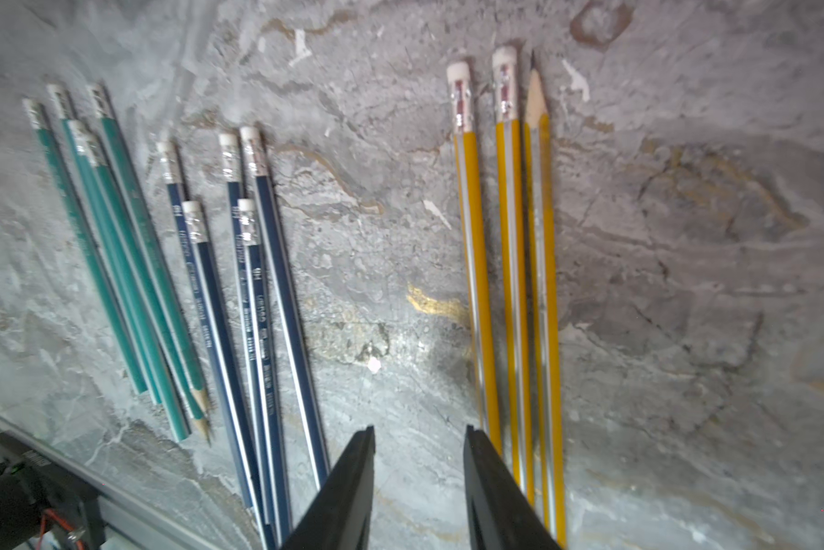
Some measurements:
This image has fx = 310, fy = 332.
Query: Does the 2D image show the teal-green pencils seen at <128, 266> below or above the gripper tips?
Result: above
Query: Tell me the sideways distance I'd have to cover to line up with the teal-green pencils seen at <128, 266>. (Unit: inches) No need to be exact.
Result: left by 7 inches
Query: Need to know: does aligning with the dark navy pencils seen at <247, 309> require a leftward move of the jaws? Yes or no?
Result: yes
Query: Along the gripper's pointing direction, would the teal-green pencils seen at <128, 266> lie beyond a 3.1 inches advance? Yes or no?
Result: yes
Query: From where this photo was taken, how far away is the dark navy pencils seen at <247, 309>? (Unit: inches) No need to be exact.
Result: 6 inches
